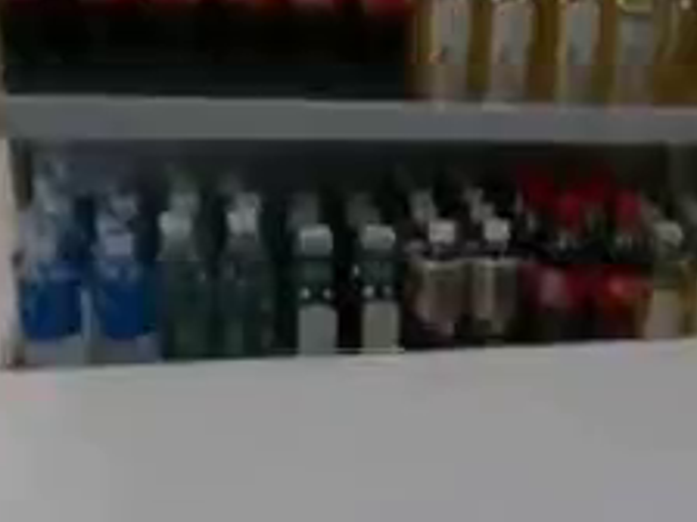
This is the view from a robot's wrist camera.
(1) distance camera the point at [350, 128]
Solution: 113.4 centimetres
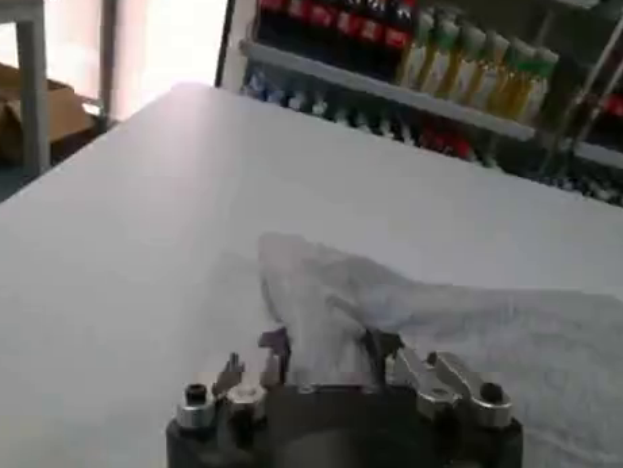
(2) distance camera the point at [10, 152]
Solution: 151.2 centimetres
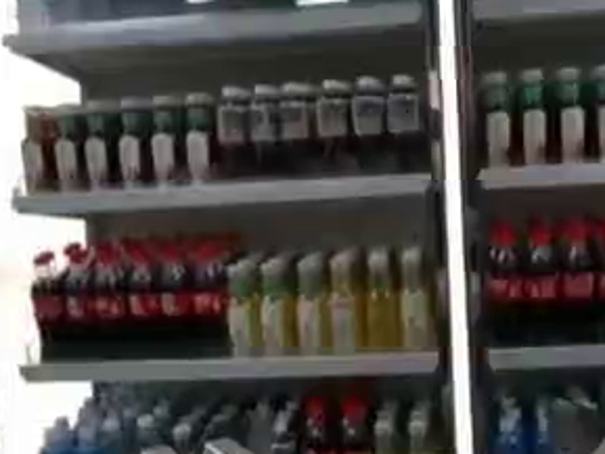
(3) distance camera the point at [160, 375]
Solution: 146.3 centimetres
